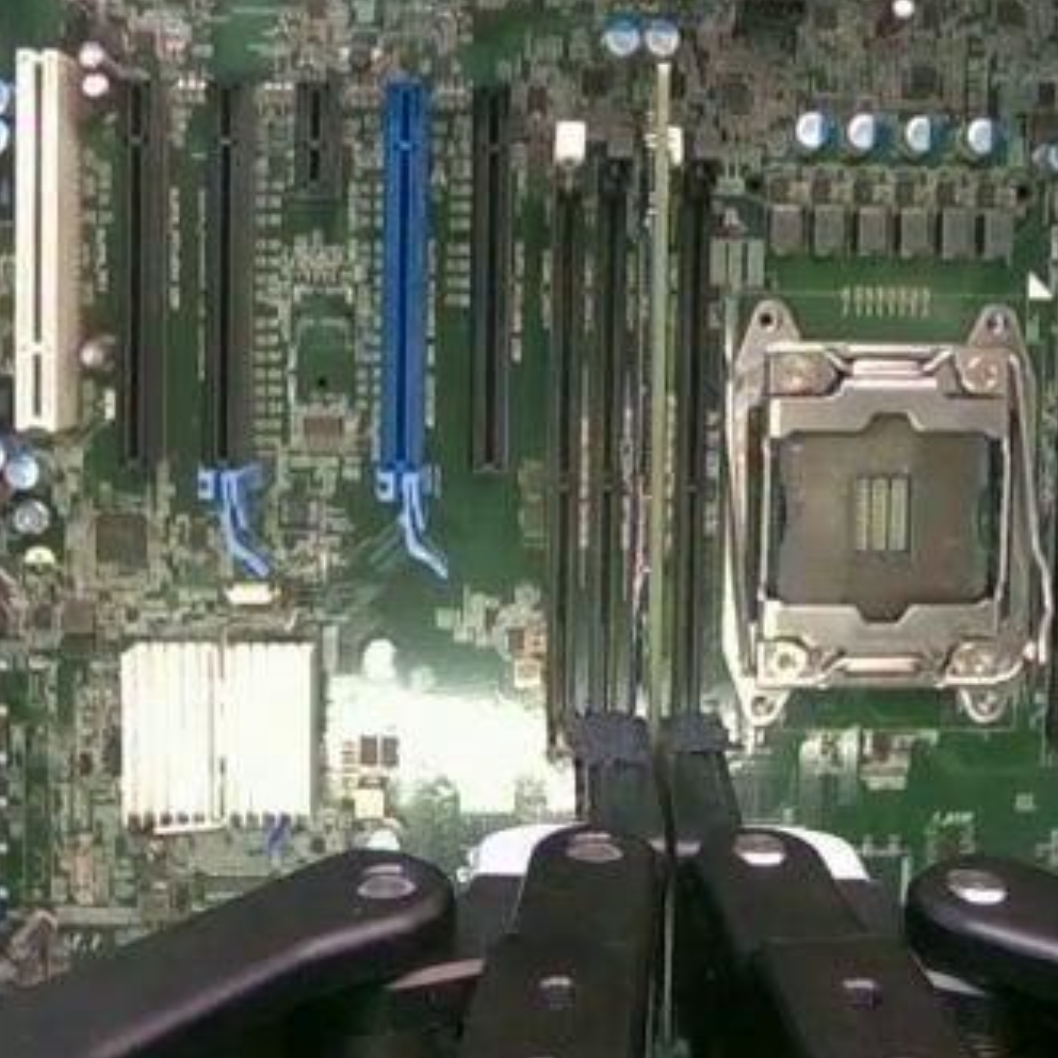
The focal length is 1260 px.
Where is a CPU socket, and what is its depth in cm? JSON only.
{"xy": [880, 554], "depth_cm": 30.7}
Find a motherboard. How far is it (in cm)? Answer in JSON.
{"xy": [477, 330], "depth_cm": 30.1}
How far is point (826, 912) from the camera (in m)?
0.099
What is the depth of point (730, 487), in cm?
30.5
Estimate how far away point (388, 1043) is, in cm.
9.4
